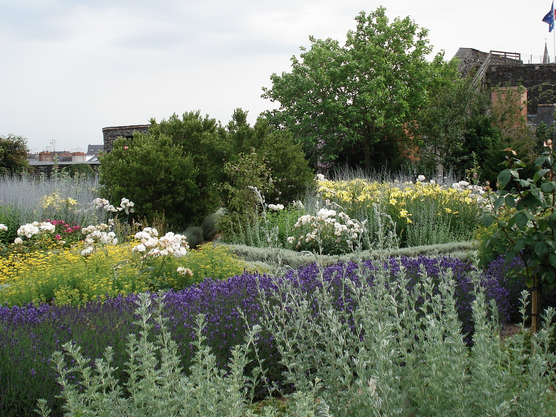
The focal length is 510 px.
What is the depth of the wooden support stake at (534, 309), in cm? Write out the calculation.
Edges: (534, 290), (534, 333)
Physical span ≈ 30.1 cm
Span in pixels = 333 - 290 = 43 px
Distance from the camera = focal length * physical span / span in pixels = 510 * 30.1 / 43 = 357.0 cm
